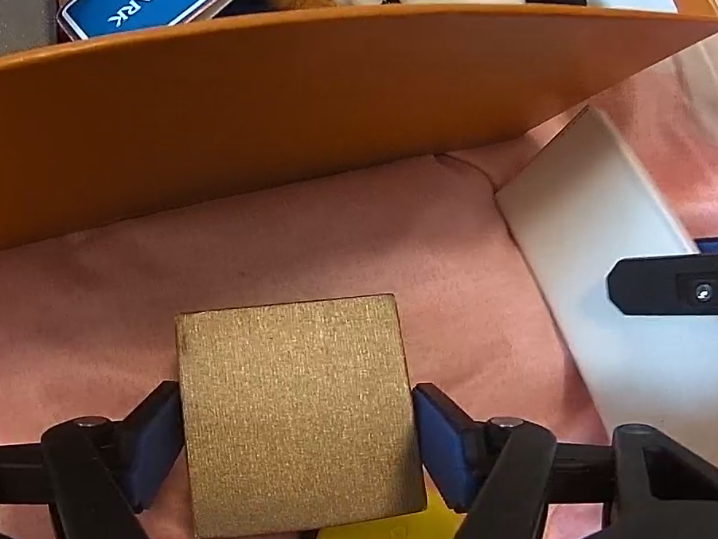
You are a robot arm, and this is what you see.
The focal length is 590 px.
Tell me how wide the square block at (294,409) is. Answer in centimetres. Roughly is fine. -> 5
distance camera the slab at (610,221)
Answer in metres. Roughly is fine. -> 0.17
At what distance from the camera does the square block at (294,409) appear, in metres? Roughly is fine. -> 0.13
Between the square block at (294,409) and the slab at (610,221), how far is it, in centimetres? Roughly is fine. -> 11
